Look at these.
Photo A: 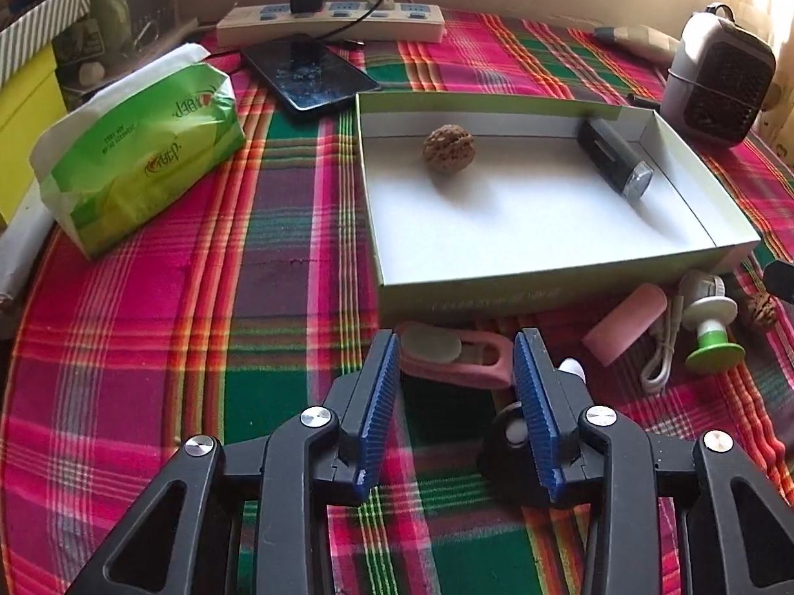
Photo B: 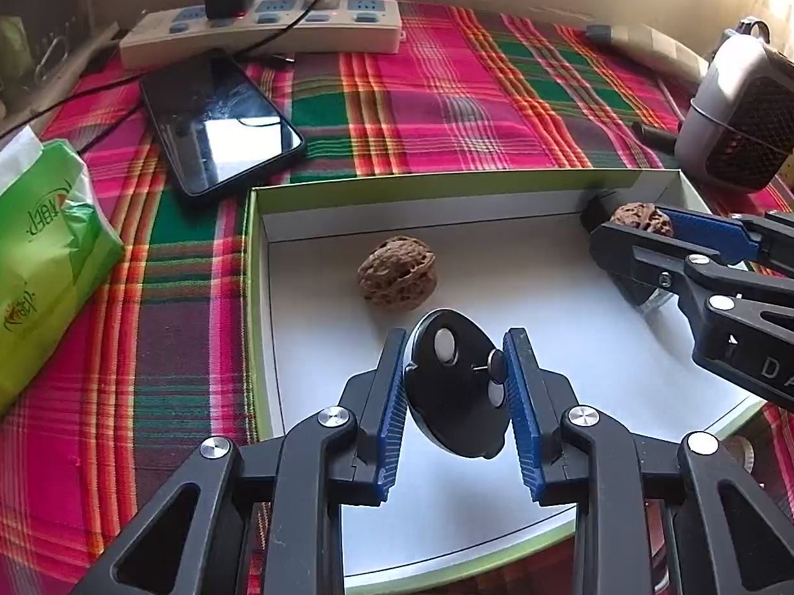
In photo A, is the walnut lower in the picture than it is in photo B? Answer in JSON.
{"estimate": "no"}
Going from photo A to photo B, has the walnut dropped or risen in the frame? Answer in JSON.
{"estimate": "dropped"}
